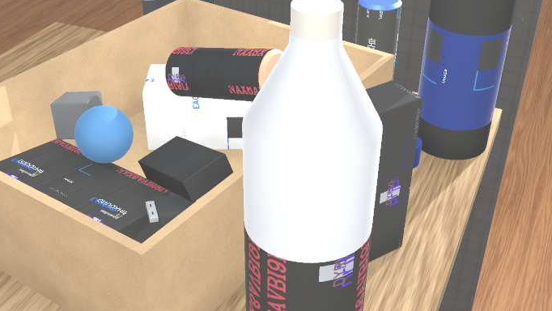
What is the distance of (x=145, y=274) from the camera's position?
52.9 centimetres

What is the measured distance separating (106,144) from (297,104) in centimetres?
31.8

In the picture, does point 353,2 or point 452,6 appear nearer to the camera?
point 452,6

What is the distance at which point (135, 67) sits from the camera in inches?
34.80

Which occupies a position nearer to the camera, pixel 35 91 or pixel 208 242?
pixel 208 242

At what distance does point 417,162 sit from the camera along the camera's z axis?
82.2 cm

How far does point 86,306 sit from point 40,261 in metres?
0.057

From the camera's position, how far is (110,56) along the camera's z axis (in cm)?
84.1

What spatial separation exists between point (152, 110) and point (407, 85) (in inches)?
23.95

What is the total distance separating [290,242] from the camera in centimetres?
45.3

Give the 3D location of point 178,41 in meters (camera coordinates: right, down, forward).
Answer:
(-0.127, -0.148, 0.937)

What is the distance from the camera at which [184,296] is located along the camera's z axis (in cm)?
58.6

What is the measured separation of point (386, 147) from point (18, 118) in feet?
1.286

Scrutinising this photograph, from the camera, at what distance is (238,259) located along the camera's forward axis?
2.109 ft

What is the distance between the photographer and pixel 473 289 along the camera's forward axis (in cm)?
146.6

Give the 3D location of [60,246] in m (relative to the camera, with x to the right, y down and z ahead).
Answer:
(-0.176, 0.074, 0.584)

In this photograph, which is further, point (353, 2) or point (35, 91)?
point (353, 2)
